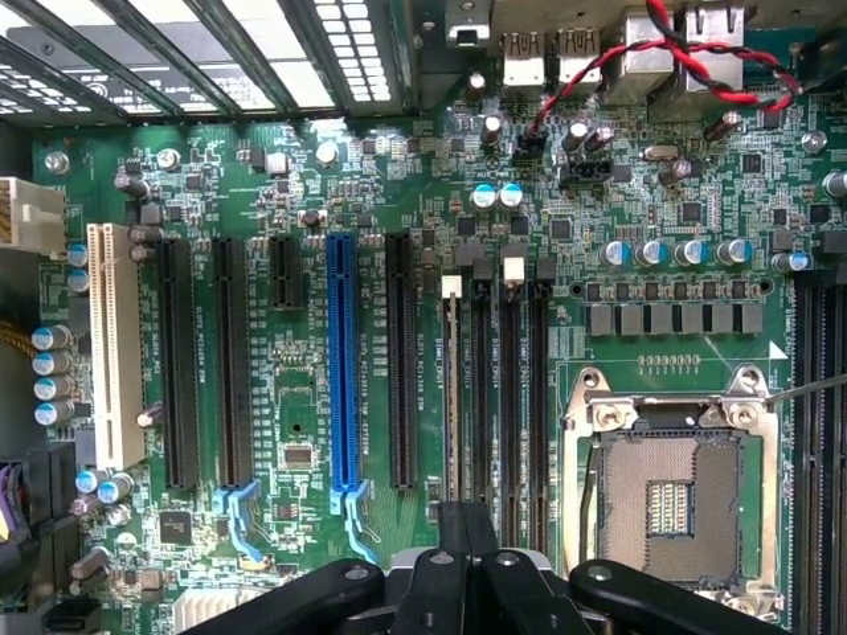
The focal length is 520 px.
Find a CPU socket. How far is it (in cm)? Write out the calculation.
Position in the image: (670, 503)
Opposite edges: (560, 495), (777, 493)
Apparent size = √((777 − 560)² + (495 − 493)²) = 217 px
Physical size ≈ 7.8 cm
Depth = focal length × physical size ÷ apparent size = 520 × 7.8 ÷ 217 = 18.7 cm
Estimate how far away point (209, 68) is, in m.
0.150
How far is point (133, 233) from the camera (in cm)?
18.0
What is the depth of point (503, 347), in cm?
18.6
